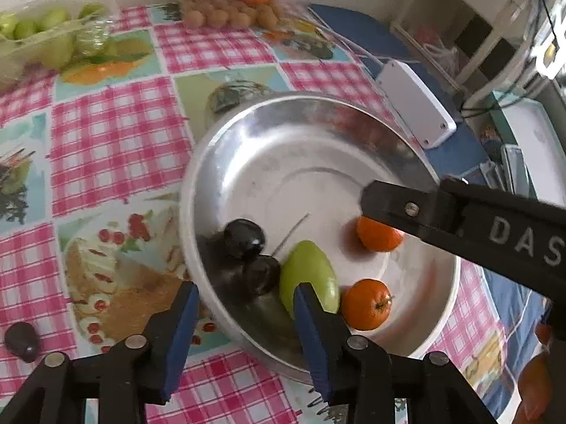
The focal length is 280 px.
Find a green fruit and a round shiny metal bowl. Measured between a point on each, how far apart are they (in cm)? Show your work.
Green fruit: pixel (308, 265), depth ≈ 16.4 cm
Round shiny metal bowl: pixel (285, 160), depth ≈ 23.0 cm
Offset across the image ≈ 7.6 cm
Depth offset = 23.0 − 16.4 = 6.6 cm
Distance = √(offset across the image² + depth offset²) = √(7.6² + 6.6²) = 10.1 cm
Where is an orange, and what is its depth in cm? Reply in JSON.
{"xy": [366, 302], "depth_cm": 16.6}
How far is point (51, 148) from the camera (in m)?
0.198
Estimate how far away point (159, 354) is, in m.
0.072
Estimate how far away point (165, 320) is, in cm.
8.7
